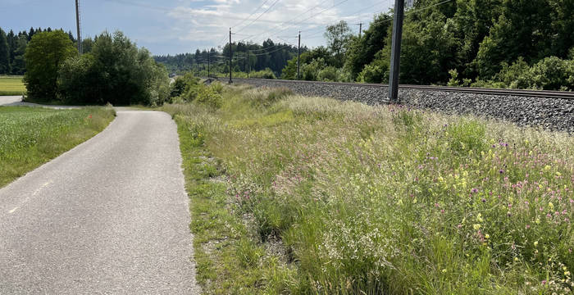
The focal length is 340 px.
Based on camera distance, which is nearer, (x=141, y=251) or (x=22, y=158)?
(x=141, y=251)

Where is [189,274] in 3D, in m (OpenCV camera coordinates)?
(-1.21, 1.59, 4.28)

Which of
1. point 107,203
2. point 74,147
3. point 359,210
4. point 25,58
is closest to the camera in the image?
point 359,210

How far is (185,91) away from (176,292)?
65.5 meters

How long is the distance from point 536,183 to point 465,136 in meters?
3.11

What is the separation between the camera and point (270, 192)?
6.41m

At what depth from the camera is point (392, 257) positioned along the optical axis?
3.26 metres

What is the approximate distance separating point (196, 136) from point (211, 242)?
1190 cm

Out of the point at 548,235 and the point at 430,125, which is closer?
the point at 548,235

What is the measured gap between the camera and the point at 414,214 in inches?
146

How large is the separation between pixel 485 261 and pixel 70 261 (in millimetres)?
4832

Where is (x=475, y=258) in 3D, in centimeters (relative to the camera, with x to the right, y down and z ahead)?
(181, 107, 332)

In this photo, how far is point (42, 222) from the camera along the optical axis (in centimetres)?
584

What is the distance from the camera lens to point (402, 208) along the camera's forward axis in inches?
147

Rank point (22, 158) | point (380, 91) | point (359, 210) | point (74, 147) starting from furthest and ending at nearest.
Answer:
point (380, 91), point (74, 147), point (22, 158), point (359, 210)

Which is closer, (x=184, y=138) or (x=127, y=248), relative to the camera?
(x=127, y=248)

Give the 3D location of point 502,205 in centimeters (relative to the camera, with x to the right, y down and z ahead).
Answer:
(223, 60, 356)

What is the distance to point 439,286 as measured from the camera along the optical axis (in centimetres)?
294

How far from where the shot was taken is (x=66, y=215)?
243 inches

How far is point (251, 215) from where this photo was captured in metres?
6.09

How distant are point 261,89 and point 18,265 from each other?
29.3 metres

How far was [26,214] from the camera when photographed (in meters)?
6.23

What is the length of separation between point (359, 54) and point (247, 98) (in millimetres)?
27409
